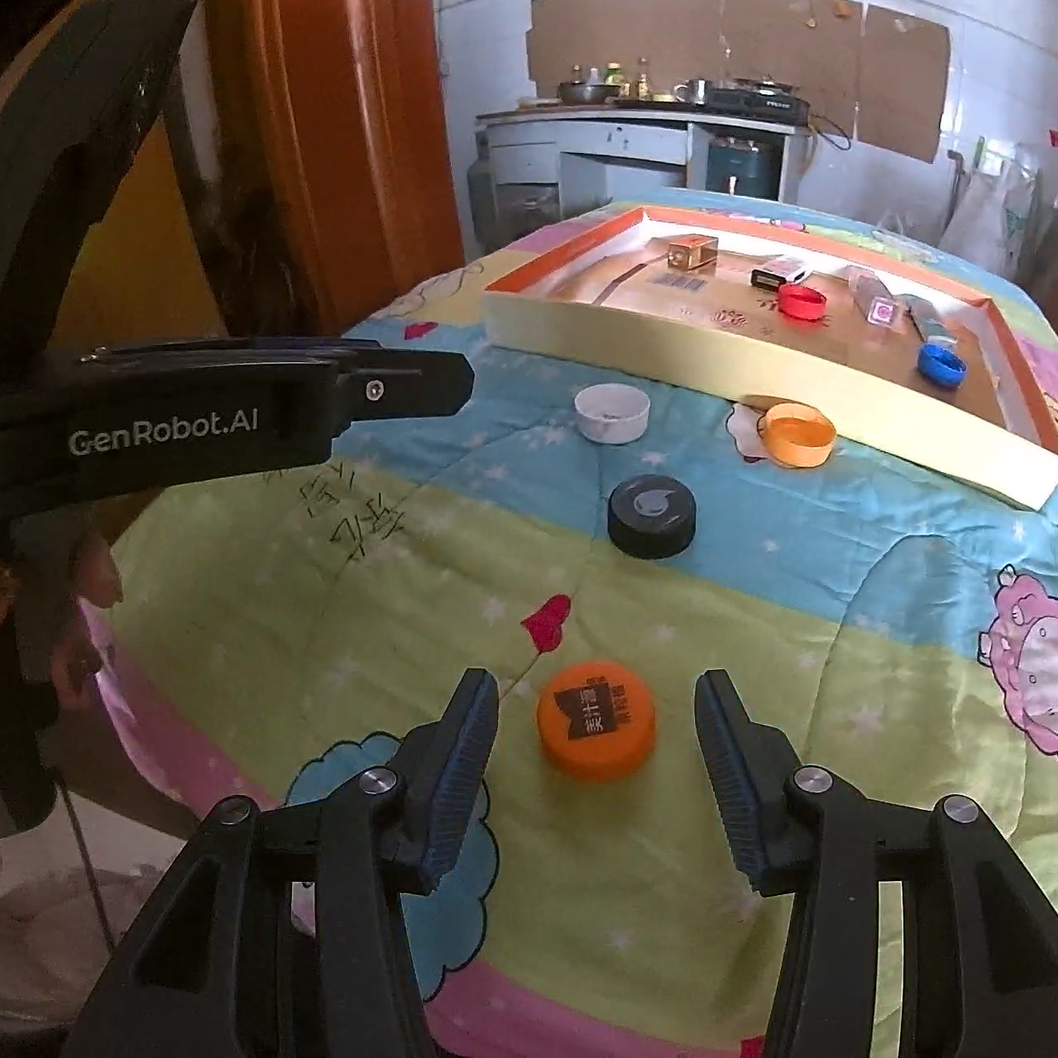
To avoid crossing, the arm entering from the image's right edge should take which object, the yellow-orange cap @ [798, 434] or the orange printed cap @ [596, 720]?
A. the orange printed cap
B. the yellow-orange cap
B.

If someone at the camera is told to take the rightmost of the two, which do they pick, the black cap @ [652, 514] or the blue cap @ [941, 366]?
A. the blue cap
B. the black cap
A.

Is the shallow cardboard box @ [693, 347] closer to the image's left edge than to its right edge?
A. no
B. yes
A.

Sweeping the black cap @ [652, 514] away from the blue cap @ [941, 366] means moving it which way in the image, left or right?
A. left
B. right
A.

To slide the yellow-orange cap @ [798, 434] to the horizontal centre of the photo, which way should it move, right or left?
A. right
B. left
B.

